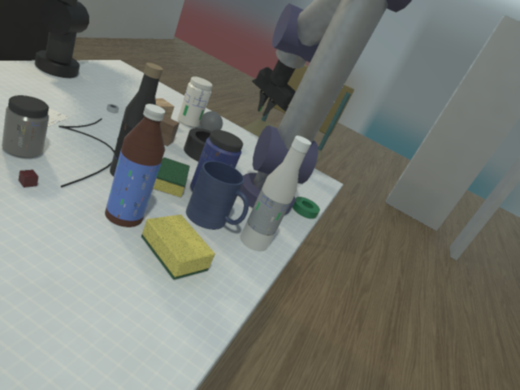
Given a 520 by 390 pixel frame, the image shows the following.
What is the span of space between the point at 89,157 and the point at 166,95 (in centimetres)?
55.8

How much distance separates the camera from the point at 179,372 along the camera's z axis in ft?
1.639

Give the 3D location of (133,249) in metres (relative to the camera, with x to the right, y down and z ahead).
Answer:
(-0.204, 0.087, 0.654)

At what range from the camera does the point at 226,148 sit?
811 millimetres

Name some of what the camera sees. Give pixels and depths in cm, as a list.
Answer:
- ball (211, 121): 114.9 cm

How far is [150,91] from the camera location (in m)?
0.739

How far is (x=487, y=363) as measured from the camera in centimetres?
204.8

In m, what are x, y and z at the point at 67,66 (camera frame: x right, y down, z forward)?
(-0.528, -0.352, 1.110)

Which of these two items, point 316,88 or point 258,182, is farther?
point 258,182

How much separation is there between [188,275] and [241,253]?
14.0cm

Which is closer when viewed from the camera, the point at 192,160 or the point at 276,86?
the point at 192,160

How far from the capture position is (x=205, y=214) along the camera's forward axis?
0.765 meters

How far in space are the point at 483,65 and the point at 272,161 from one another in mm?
2663

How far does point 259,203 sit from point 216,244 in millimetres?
110

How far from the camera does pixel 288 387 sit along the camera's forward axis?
56.99 inches

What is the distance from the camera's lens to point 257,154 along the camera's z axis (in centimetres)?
91.8

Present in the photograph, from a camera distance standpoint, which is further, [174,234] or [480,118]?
[480,118]

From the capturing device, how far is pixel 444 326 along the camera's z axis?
2179mm
